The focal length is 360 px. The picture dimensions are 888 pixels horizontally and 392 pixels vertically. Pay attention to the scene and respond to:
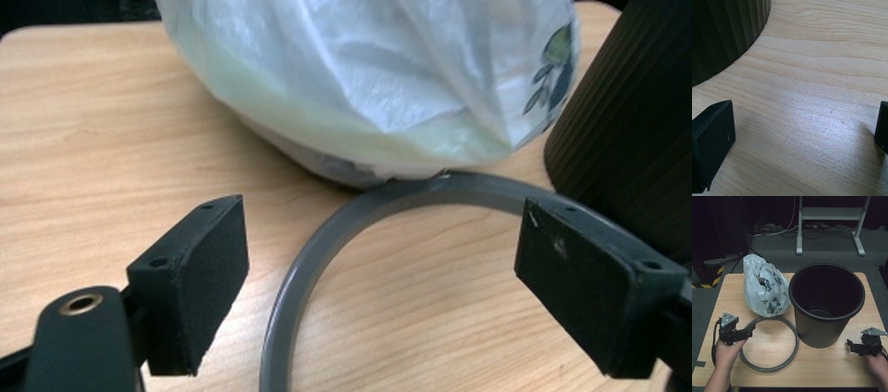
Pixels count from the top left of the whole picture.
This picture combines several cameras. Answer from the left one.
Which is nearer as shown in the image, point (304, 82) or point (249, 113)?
point (304, 82)

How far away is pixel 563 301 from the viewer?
79mm

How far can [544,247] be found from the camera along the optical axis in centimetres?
8.6

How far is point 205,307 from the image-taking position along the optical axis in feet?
0.245

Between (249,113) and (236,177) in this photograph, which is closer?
(249,113)

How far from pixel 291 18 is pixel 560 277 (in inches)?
5.38

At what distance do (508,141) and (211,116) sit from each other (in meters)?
0.232

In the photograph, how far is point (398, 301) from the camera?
0.204 meters

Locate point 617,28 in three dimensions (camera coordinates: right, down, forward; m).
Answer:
(0.177, -0.110, 0.229)

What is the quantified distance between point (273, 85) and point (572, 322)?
5.48 inches

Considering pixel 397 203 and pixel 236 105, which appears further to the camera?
pixel 397 203

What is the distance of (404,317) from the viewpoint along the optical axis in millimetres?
198

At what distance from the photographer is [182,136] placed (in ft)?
0.899

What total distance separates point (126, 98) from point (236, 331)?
22.8 centimetres

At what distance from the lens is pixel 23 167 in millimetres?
239

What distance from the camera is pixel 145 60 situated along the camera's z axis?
1.100ft

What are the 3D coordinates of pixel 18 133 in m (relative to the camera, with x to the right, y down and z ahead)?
(-0.241, -0.047, 0.258)
